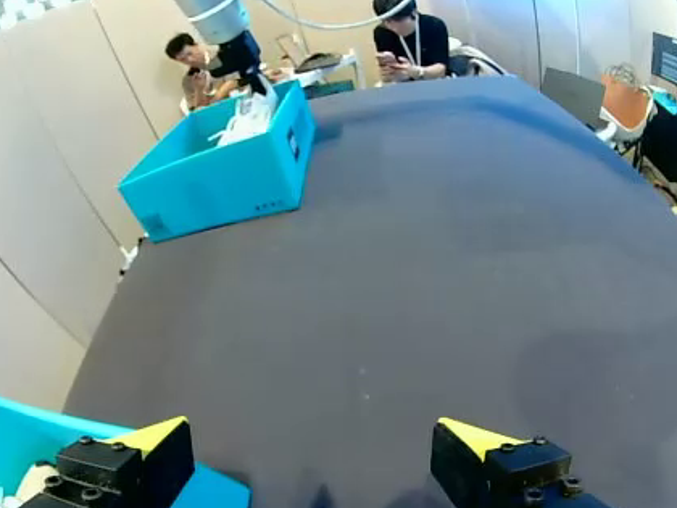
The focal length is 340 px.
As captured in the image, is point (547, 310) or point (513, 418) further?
point (547, 310)

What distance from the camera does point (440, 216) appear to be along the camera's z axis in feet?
1.482

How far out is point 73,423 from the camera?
6.35 inches

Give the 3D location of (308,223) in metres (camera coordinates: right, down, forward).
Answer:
(-0.044, -0.046, 0.508)

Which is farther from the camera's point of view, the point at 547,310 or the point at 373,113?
the point at 373,113

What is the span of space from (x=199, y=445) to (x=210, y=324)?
159 mm

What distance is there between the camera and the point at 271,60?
2.253 metres

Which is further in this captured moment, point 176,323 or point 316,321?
point 176,323

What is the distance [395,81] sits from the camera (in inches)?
55.72

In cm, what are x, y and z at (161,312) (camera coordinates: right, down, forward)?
(-25.3, 7.9, 43.9)

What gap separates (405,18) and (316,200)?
1340mm

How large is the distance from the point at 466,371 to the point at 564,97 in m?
1.645

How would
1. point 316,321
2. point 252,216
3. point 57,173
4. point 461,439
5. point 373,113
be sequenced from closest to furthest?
point 461,439 → point 316,321 → point 252,216 → point 373,113 → point 57,173

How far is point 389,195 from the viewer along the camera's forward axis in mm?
515

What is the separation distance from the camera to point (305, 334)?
1.166 ft

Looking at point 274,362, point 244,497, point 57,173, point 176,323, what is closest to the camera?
point 244,497

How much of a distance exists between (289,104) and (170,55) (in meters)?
2.023

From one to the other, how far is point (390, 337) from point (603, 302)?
250 millimetres

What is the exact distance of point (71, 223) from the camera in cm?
142.0

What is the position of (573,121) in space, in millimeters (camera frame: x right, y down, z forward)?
(550, -327, 619)

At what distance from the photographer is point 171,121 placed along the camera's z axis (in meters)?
2.309

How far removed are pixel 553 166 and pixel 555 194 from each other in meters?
0.091

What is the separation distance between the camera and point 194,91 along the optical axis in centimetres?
211.8
